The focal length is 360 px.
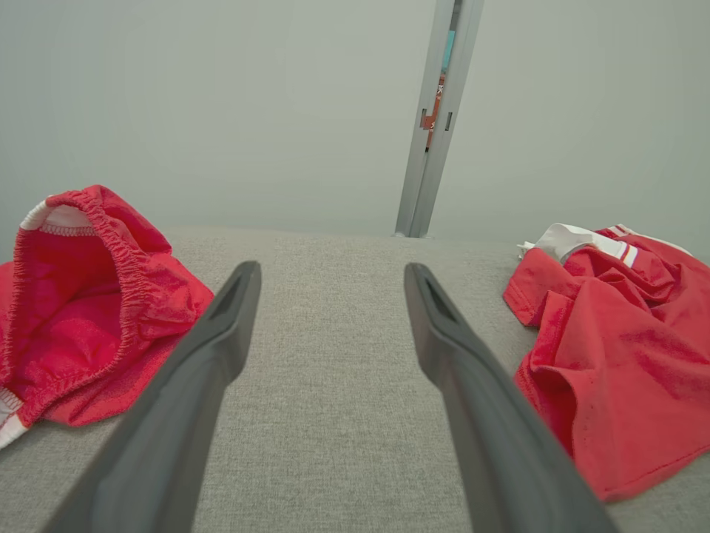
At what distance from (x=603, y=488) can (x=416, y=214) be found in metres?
0.65

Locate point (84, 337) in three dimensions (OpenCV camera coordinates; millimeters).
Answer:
(-180, 48, 224)

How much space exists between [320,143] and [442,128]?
24.2 centimetres

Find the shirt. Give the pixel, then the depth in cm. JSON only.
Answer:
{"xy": [640, 354], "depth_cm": 28.2}

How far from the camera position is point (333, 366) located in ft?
0.89

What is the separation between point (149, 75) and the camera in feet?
2.01

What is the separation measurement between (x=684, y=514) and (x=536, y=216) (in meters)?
0.71

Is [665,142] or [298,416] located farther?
[665,142]

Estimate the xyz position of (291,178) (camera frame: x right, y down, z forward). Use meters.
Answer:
(-0.131, -0.184, 0.739)

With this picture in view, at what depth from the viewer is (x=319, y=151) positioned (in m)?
0.72

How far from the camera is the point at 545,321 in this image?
0.965 ft

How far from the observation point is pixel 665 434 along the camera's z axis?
0.25 m

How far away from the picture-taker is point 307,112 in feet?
2.23

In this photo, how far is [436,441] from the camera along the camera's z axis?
0.23 m

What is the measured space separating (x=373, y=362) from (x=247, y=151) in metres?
0.57

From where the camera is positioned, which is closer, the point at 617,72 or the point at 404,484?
the point at 404,484

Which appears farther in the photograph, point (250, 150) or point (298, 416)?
point (250, 150)

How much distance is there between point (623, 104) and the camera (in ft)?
2.42
